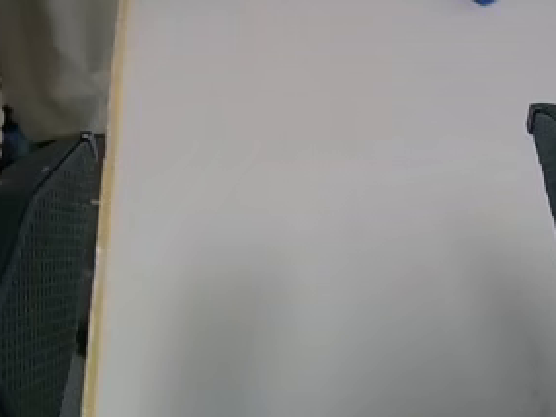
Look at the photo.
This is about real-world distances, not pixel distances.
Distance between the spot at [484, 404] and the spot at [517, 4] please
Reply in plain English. distance from the spot at [484, 404] to the spot at [517, 4] is roughly 19.4cm
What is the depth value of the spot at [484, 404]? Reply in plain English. From the viewpoint of this photo, the spot at [484, 404] is 19.3cm away.
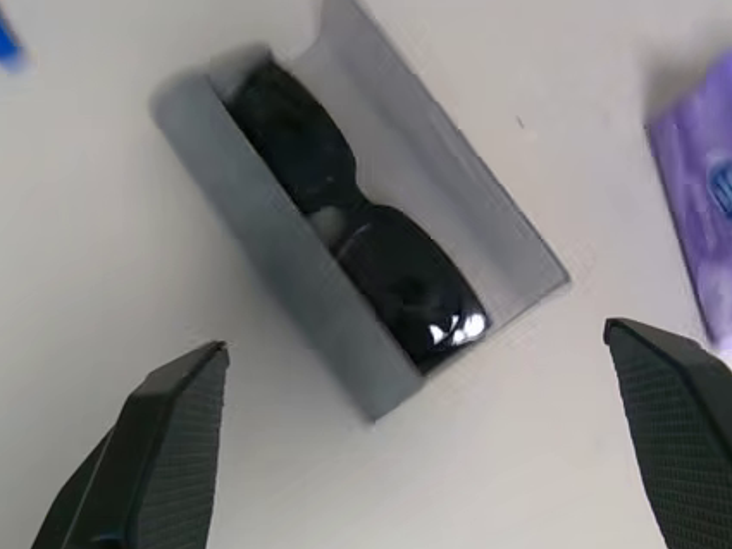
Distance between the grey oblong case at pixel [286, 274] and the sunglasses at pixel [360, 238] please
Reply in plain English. distance from the grey oblong case at pixel [286, 274] to the sunglasses at pixel [360, 238] is roughly 3.1cm
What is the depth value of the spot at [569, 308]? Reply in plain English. From the viewpoint of this photo, the spot at [569, 308] is 30.0cm away.
